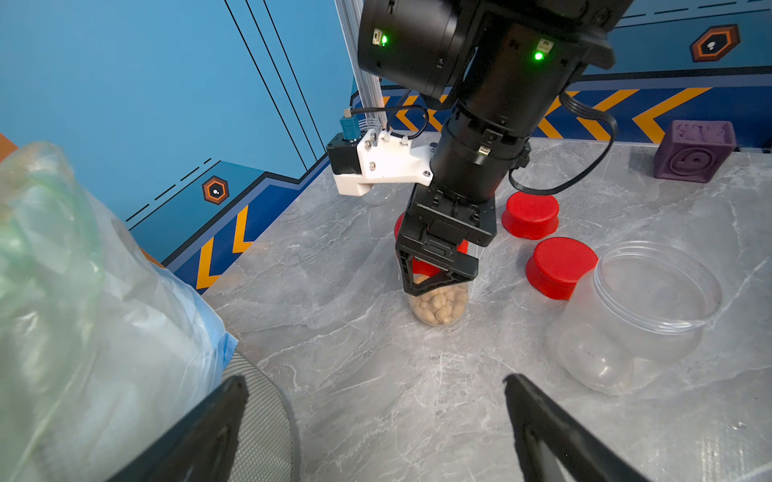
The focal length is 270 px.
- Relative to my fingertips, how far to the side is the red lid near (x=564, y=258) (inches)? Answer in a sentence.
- Centering the tool tip on the red lid near (x=564, y=258) calls for a sideways translation of 8.6 in to the right.
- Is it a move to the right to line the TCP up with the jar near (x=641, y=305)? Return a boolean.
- true
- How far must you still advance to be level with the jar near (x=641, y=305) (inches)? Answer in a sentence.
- The forward offset of the jar near (x=641, y=305) from the gripper's fingertips along the tool axis is 3.1 in.
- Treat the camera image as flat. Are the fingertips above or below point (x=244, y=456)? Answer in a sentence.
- In the camera image, the fingertips are above point (x=244, y=456).
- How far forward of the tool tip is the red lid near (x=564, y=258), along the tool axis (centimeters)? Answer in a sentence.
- Looking down the gripper's axis, the fingertips are behind the red lid near (x=564, y=258) by 20.7 cm.
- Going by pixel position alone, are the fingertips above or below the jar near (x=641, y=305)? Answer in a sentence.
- In the 2D image, the fingertips are below the jar near (x=641, y=305).
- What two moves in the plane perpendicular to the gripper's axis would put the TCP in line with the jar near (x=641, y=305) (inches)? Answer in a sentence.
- Move the gripper 6.9 in to the right and 1.2 in down.
